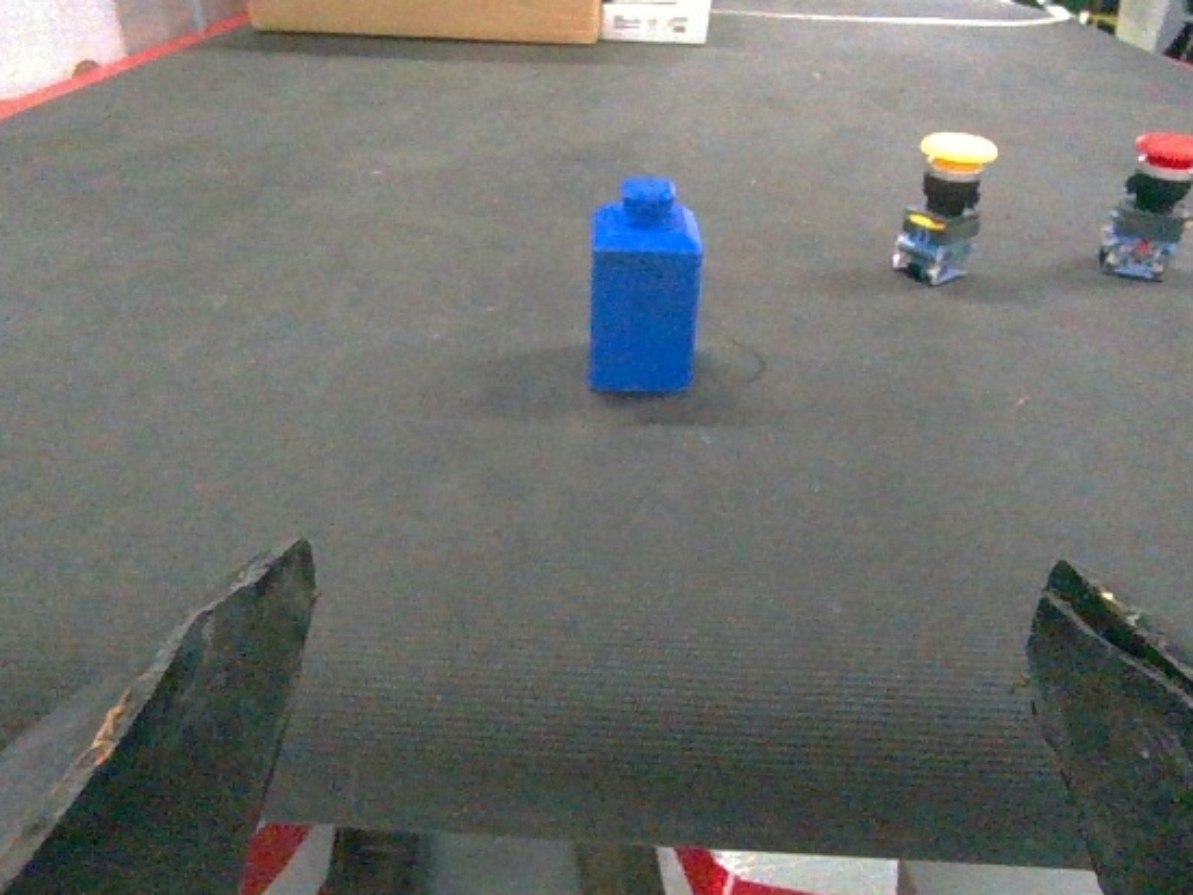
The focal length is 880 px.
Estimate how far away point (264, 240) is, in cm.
55.6
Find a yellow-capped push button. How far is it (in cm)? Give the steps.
Position in the image: (955, 150)
Opposite edges: (924, 153), (996, 153)
Span in the image = 996 - 924 = 72 px
Actual span ≈ 3.8 cm
Depth = focal length * actual span / span in the image = 880 * 3.8 / 72 = 46.4 cm
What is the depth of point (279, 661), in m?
0.08
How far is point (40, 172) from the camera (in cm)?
66.5
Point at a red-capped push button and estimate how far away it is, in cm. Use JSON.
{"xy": [1172, 150], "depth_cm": 48.7}
